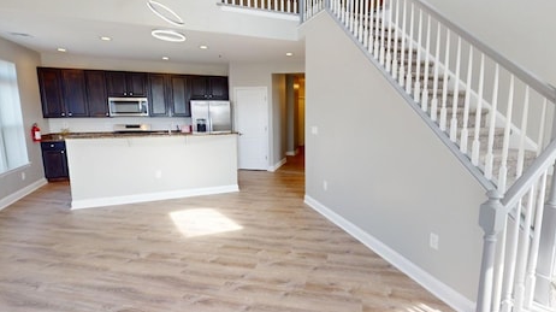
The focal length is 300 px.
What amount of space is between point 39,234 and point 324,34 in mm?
4119

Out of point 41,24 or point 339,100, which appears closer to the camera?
point 339,100

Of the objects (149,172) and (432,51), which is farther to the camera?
(149,172)

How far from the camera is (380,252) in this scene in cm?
285

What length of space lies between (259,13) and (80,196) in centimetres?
370

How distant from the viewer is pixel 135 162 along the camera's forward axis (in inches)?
187

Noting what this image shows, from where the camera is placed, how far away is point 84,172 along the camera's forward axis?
4.55 meters

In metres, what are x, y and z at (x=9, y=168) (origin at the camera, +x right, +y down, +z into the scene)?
(-4.17, 0.18, 5.10)

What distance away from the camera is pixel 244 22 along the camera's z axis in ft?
14.2

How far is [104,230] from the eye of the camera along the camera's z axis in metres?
3.72

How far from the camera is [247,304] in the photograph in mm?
2264

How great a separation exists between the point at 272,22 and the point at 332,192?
2684 millimetres

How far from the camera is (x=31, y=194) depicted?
543 cm

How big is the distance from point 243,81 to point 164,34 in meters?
2.64

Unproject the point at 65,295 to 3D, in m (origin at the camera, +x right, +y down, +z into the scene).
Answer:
(-1.62, 1.07, 2.49)

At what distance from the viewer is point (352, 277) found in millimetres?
2515

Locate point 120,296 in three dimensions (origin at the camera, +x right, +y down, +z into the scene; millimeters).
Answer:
(-1186, 1080, 2433)

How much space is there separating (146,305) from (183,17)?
344 cm

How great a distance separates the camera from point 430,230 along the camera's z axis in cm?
226

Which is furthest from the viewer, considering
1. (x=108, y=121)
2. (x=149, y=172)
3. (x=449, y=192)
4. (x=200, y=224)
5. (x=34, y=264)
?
(x=108, y=121)

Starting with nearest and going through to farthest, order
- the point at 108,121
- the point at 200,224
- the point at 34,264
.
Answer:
1. the point at 34,264
2. the point at 200,224
3. the point at 108,121

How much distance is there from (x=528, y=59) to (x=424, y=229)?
71.4 inches

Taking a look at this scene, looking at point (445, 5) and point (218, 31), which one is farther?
point (218, 31)
